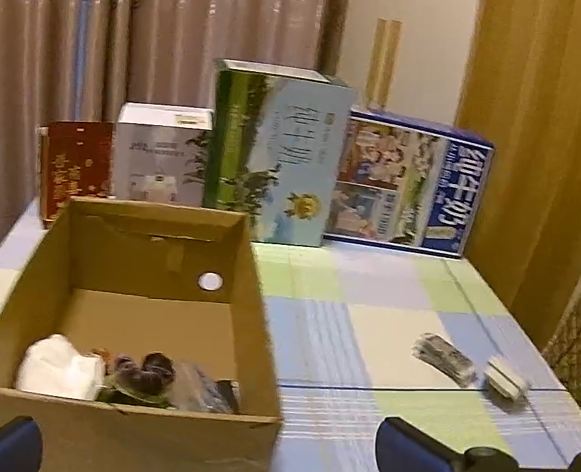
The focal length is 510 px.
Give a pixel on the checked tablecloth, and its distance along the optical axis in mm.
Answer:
(360, 343), 639 mm

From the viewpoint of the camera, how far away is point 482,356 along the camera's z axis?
667mm

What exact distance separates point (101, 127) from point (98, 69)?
0.917 meters

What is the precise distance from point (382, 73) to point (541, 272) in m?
0.625

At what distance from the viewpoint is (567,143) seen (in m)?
1.001

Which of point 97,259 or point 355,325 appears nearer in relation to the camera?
point 97,259

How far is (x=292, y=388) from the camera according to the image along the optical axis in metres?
0.537

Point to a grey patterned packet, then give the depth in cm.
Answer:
[443,357], 61.1 cm

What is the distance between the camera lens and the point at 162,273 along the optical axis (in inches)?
24.29

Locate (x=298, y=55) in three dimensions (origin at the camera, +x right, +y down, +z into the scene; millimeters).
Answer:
(41, -604, 1636)

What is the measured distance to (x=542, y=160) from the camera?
1.006 m

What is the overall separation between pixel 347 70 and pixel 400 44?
37.6 centimetres

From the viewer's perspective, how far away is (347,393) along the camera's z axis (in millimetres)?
547

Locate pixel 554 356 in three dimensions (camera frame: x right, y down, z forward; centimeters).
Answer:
(65.7, 27.0, 110.9)

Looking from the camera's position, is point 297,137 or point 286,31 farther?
point 286,31

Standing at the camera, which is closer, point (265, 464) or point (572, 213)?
point (265, 464)

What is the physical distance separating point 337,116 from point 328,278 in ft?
0.802

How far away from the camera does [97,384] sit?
0.388 meters

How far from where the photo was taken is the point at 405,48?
1153 millimetres

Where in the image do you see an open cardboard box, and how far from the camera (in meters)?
(148,464), 0.310 meters
